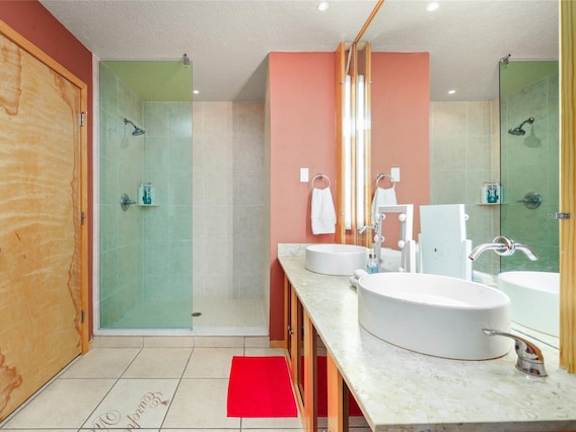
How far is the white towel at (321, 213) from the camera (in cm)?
213.1
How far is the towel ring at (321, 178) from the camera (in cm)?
218.9
